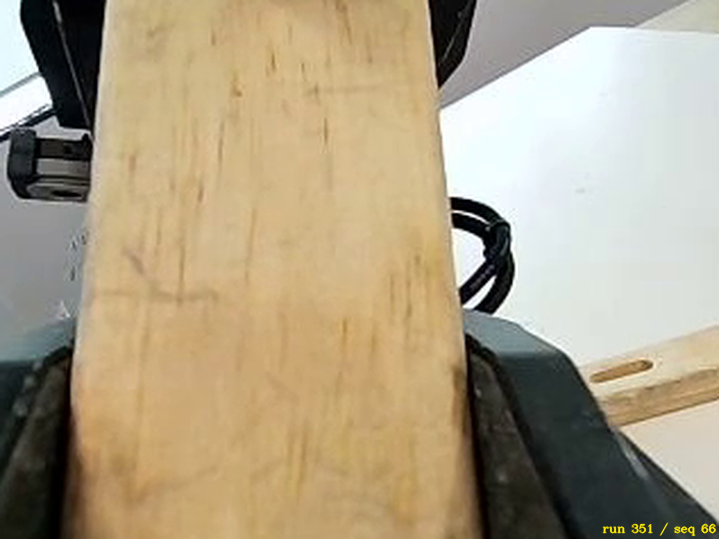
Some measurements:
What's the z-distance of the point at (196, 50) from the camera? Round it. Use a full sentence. From where the picture was taken, the point at (196, 50) is about 9 cm away.
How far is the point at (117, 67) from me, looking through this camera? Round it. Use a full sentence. The range from the camera to the point at (117, 67) is 9 cm.
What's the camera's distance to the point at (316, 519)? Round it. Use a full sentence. The point at (316, 519) appears at a camera distance of 7 cm.
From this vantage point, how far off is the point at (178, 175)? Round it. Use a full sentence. The distance from the camera to the point at (178, 175) comes out to 8 cm.
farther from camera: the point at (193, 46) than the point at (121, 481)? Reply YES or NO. YES
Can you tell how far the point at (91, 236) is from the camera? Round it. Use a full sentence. In this image, the depth of the point at (91, 236) is roughly 8 cm.
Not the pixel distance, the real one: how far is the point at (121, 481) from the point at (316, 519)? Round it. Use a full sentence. The distance from the point at (121, 481) to the point at (316, 519) is 2 cm.
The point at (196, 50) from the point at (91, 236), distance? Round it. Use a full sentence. The straight-line distance between the point at (196, 50) and the point at (91, 236) is 3 cm.
